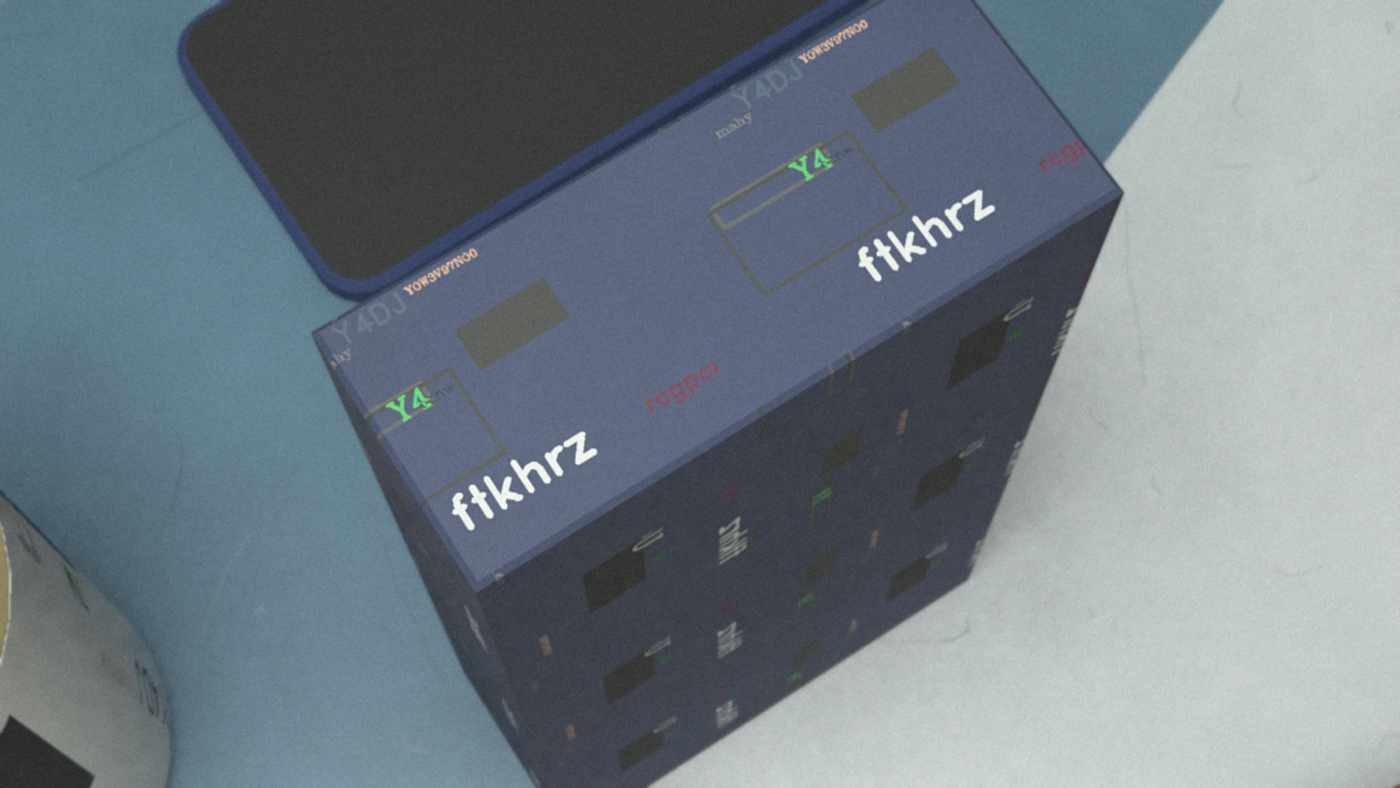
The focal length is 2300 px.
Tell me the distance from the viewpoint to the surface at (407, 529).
31.1 centimetres

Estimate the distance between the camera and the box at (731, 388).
25.6 centimetres

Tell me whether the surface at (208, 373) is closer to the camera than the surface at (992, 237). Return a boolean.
false

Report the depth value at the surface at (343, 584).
42.7 centimetres

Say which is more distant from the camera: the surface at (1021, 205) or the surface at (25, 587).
the surface at (25, 587)

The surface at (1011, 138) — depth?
26.7 centimetres

